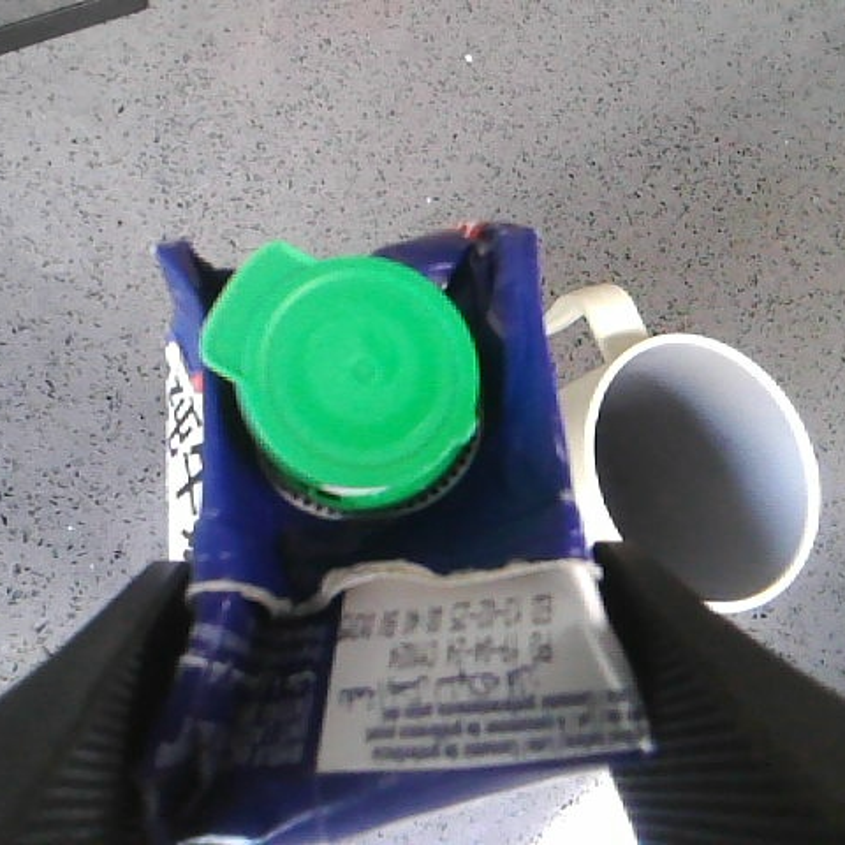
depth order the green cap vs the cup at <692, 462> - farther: cup
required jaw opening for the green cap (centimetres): 3.5
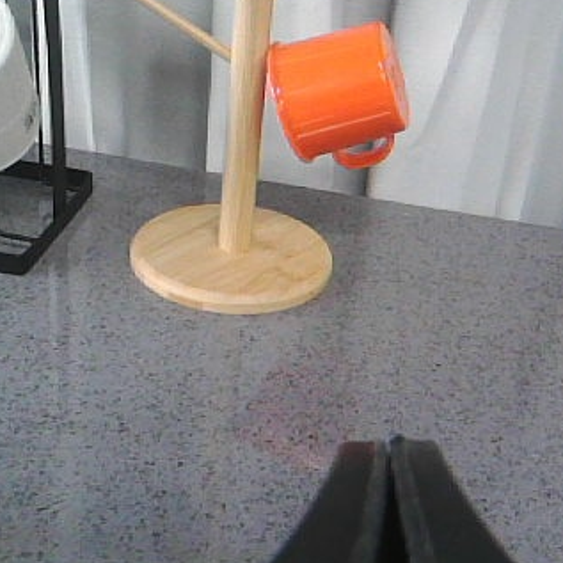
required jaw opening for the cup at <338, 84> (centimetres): 7.6
